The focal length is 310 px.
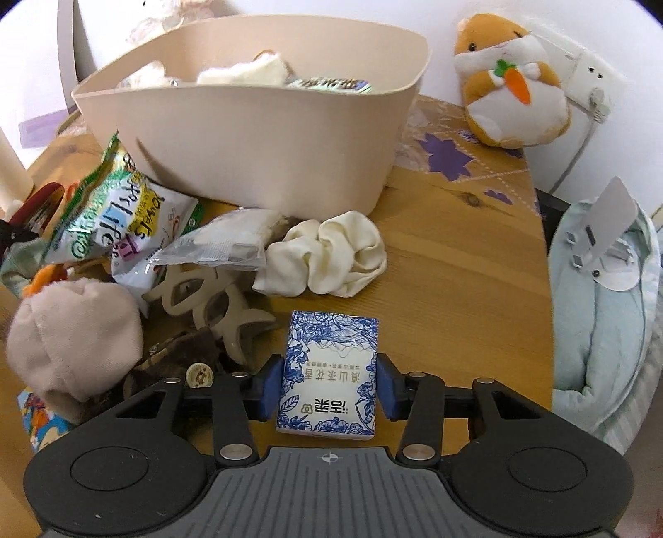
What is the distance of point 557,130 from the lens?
0.815ft

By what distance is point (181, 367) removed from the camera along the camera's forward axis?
0.141 m

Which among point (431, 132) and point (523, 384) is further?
point (431, 132)

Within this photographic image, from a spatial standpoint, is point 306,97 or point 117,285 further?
point 117,285

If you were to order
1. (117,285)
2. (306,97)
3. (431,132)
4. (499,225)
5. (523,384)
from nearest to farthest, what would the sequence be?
1. (306,97)
2. (117,285)
3. (523,384)
4. (499,225)
5. (431,132)

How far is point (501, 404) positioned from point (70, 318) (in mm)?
181

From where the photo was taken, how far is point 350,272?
0.186 meters

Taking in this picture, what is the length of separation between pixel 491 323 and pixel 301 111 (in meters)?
0.185

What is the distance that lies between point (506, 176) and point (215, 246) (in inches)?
12.12

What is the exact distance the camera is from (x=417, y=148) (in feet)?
0.961

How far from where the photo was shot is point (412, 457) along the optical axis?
57mm

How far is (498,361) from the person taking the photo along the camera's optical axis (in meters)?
0.189

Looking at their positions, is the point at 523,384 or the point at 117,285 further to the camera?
the point at 523,384

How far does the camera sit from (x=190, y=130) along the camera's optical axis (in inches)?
6.42

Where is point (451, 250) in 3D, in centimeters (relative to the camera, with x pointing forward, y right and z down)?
(23.0, 9.6, -3.3)

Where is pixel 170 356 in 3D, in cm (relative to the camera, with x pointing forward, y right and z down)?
(13.8, -7.9, 3.1)

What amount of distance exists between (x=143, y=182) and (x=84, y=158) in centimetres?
26.5

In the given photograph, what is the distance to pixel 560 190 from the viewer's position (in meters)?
0.372

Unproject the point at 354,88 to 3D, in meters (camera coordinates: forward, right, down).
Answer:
(0.218, 0.021, -0.170)

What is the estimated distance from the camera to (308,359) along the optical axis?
0.415 ft

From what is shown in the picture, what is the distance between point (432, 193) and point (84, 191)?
276 mm

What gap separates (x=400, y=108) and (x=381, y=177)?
5.8cm

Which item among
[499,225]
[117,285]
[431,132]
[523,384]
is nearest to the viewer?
[117,285]
